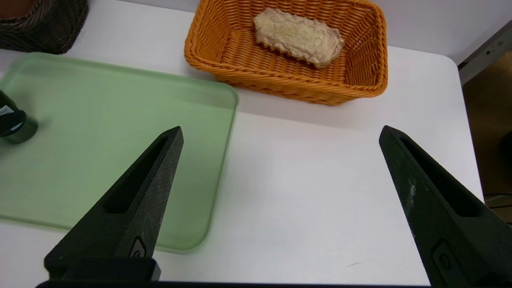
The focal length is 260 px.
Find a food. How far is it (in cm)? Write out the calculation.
Location: (303, 38)
Edge pixels: (253, 18), (339, 52)
Size in the image = sqrt((339 - 253)^2 + (52 - 18)^2) = 92 px
Real size: about 15.7 cm
Distance = focal length * real size / size in the image = 260 * 15.7 / 92 = 44.4 cm
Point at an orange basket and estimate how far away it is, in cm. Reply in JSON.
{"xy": [225, 53], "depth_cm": 46.5}
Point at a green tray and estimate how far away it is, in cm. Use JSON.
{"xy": [104, 106], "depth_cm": 41.7}
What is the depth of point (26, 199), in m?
0.352
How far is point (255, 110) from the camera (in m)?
0.435
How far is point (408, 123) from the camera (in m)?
0.444
